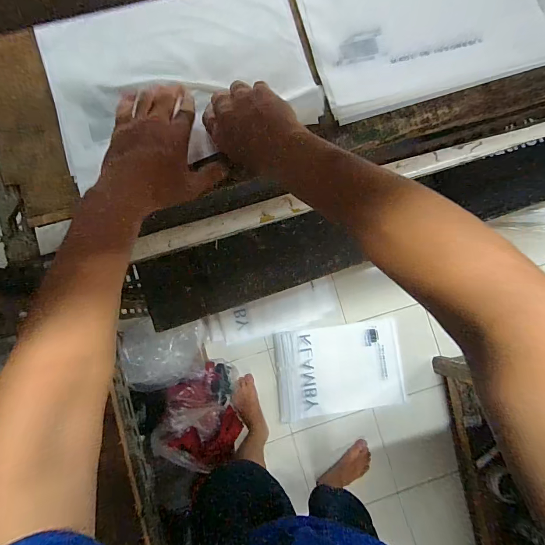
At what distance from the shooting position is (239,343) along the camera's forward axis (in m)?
1.21

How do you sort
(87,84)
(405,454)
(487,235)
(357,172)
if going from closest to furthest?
(487,235)
(357,172)
(87,84)
(405,454)

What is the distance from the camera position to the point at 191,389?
106.7 cm

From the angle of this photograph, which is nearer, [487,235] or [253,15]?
[487,235]

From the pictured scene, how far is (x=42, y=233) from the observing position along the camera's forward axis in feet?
1.31

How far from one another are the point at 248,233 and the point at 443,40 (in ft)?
1.51

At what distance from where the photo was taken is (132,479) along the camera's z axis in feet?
1.65

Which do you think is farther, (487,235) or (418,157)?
(418,157)

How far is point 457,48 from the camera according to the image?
0.44 metres

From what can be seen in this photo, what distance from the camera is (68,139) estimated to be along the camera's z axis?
39.4 centimetres

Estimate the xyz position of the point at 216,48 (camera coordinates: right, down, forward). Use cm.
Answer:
(-7.0, -27.9, 43.0)

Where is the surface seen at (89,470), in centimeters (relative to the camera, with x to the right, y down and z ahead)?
(-13.3, 14.4, 24.6)

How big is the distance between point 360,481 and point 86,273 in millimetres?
1266

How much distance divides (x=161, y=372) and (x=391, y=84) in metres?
0.87

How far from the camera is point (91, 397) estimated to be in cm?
26.1

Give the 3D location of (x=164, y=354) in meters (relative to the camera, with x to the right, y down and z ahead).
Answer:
(-0.301, 0.230, 0.953)

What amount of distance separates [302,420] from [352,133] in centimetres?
102.5

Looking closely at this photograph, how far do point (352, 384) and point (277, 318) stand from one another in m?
0.36

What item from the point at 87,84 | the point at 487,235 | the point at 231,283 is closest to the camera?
the point at 487,235

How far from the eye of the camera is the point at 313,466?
120.2 cm

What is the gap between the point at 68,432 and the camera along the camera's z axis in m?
0.24

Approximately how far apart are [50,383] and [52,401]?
13 mm

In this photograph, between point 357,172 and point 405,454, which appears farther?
point 405,454
